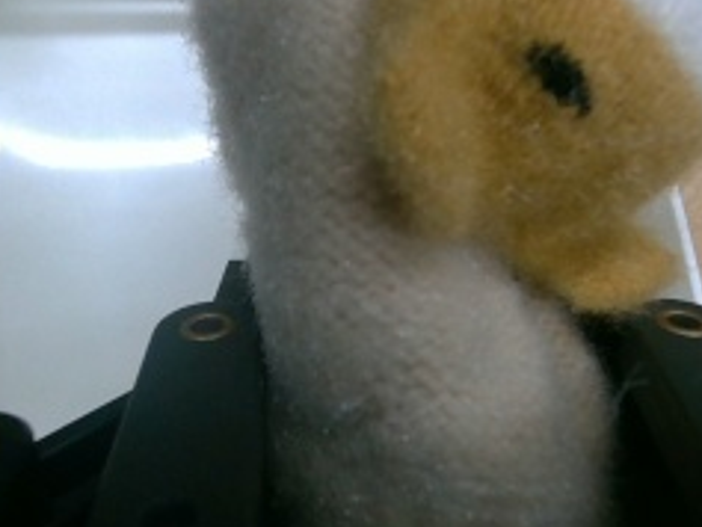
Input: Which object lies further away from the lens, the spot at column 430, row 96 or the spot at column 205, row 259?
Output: That would be the spot at column 205, row 259.
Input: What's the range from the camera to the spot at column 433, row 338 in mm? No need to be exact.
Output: It's about 65 millimetres away.
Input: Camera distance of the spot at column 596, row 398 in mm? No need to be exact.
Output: It's roughly 74 millimetres from the lens.
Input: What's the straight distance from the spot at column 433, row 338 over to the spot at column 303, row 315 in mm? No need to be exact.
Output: Close to 14 millimetres.
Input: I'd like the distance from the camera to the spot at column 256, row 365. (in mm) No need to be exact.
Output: It's about 74 millimetres away.
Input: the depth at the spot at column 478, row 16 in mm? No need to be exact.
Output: Approximately 61 millimetres.
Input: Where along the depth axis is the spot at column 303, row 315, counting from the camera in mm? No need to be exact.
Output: I'd say 69 millimetres.
